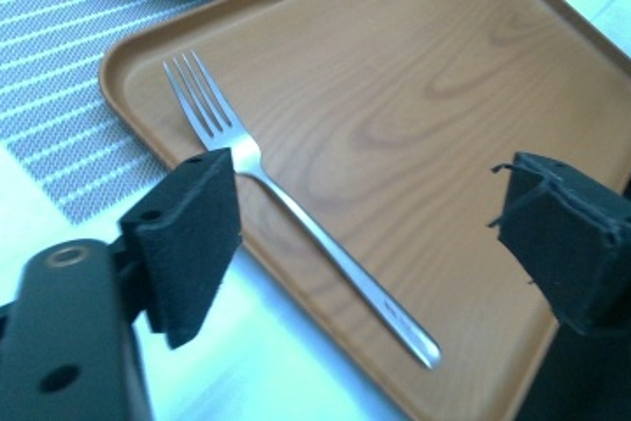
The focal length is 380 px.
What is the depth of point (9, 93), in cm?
17.6
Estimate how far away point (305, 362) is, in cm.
17.1
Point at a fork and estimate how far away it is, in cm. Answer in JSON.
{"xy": [214, 121], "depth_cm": 19.9}
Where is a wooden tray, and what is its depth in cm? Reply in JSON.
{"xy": [393, 93], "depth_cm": 25.0}
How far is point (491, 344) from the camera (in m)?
0.199
